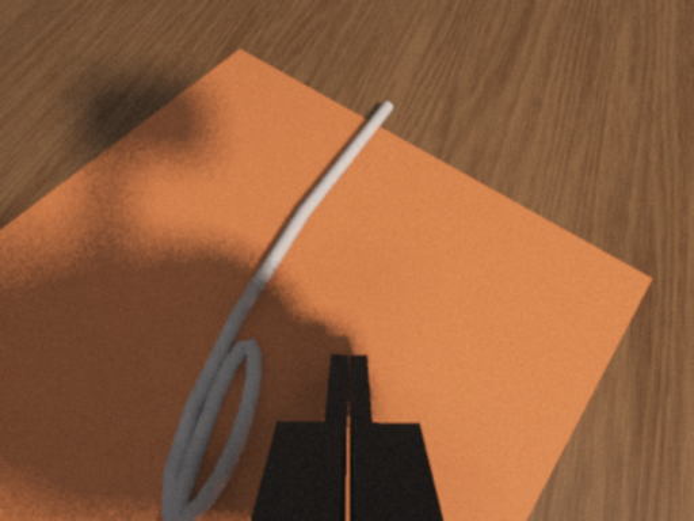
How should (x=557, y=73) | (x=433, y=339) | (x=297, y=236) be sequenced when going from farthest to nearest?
(x=557, y=73) > (x=297, y=236) > (x=433, y=339)

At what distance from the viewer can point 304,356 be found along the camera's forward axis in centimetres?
14.6

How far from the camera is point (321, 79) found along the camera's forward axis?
0.693 feet

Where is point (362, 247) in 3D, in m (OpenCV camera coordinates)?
(0.007, -0.005, 0.165)

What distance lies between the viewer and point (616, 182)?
0.175 m

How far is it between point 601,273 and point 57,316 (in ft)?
0.716

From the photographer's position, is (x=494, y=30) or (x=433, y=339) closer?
(x=433, y=339)

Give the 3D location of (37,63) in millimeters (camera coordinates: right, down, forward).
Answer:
(-180, -115, 227)

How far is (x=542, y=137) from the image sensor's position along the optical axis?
0.188 m

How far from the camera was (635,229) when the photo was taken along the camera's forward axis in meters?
0.164

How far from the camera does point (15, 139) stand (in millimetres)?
201

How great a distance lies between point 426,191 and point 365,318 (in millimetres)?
65

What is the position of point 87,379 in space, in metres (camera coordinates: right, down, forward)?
(-0.097, 0.044, 0.145)

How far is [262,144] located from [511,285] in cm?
13.2

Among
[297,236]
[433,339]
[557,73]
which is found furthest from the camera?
[557,73]

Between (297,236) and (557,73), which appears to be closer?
(297,236)

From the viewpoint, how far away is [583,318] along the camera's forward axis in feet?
0.484

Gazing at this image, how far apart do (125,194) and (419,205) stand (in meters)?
0.136

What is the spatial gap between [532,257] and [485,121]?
7.6 cm

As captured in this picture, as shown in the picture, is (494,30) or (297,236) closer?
(297,236)

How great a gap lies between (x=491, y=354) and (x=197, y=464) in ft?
0.354

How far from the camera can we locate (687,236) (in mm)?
162

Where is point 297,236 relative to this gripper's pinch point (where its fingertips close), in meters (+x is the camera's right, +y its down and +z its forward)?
(-0.022, -0.050, 0.031)

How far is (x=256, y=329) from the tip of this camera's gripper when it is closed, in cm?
4.0

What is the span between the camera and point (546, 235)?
6.44 inches

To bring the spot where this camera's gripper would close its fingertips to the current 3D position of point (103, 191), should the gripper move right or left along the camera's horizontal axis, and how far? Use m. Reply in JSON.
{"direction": "left", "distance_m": 0.115}
